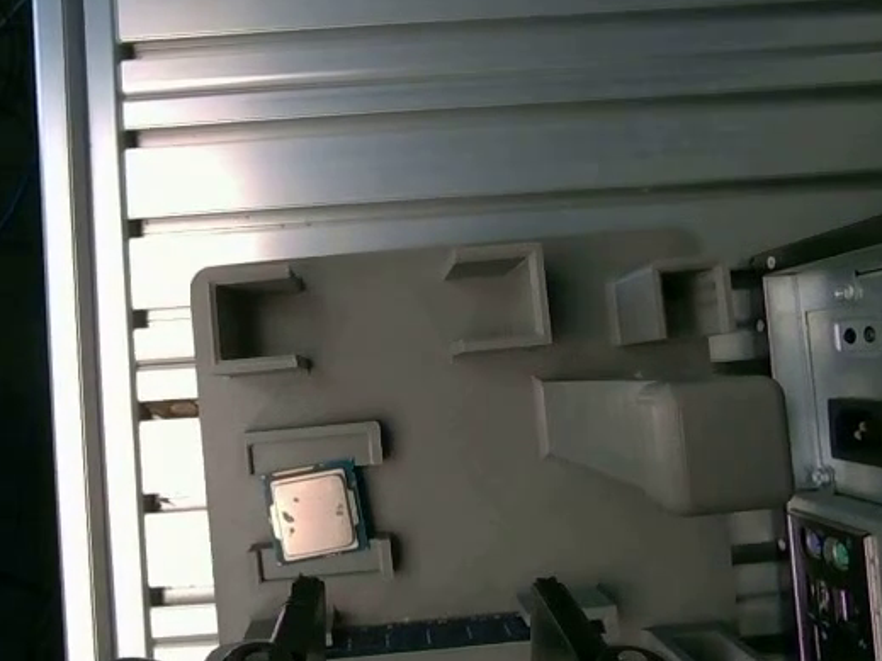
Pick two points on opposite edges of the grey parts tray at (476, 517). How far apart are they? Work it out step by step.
Physical size ≈ 15.3 cm
Edges: (446, 249), (476, 613)
Apparent size = sqrt((476 - 446)^2 + (613 - 249)^2) = 365 px
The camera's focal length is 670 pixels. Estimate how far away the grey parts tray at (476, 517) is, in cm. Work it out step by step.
Depth = focal length * physical size / apparent size = 670 * 15.3 / 365 = 28.1 cm
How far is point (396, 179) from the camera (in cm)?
29.5
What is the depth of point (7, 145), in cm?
113.3
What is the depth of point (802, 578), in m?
0.27
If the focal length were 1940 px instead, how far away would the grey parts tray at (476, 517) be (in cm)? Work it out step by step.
Depth = focal length * physical size / apparent size = 1940 * 15.3 / 365 = 81.3 cm
